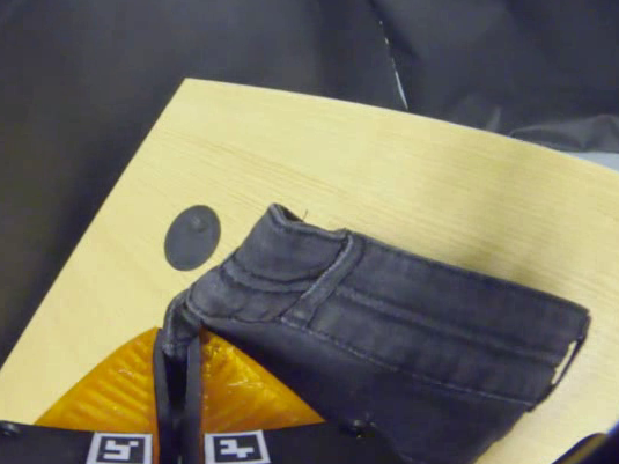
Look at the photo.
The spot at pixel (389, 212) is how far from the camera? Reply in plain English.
From the lens, the spot at pixel (389, 212) is about 20.3 cm away.

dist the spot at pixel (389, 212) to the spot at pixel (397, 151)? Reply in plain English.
The distance of the spot at pixel (389, 212) from the spot at pixel (397, 151) is about 4.2 cm.

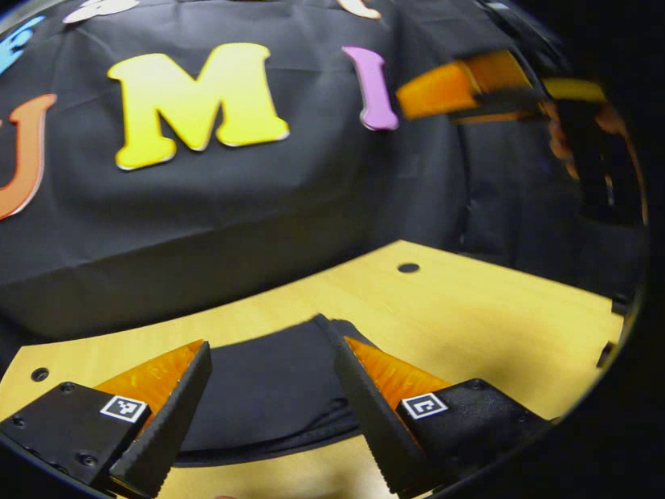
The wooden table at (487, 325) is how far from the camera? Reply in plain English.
From the lens, the wooden table at (487, 325) is about 34.3 cm away.

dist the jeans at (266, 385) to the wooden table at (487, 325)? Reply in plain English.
The distance of the jeans at (266, 385) from the wooden table at (487, 325) is about 34.2 cm.

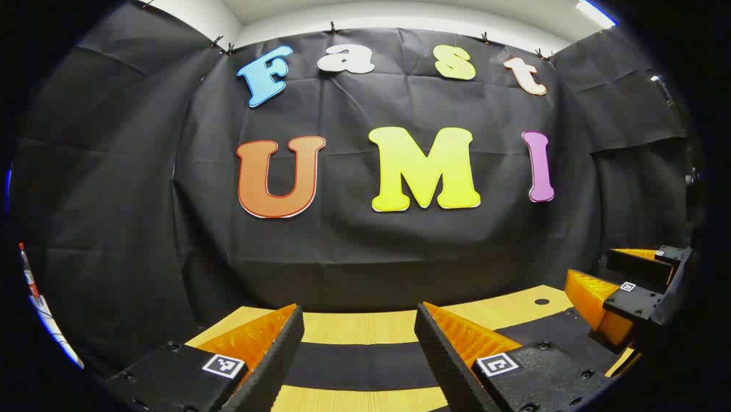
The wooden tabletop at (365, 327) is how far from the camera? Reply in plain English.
From the lens, the wooden tabletop at (365, 327) is about 50.8 cm away.

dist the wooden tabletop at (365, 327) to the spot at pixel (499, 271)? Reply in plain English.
The distance of the wooden tabletop at (365, 327) from the spot at pixel (499, 271) is about 50.4 cm.

